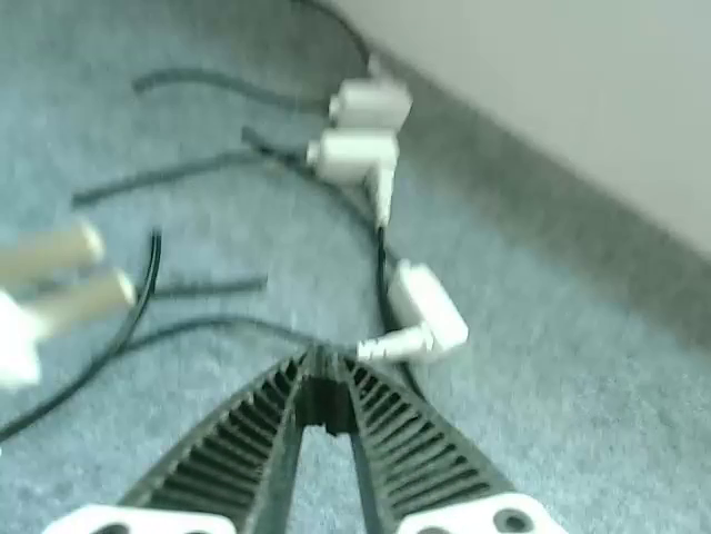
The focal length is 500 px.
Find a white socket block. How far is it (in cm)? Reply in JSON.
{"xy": [418, 297], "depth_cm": 28.2}
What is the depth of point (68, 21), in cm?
31.6
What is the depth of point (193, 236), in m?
0.279
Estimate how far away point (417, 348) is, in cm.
26.9
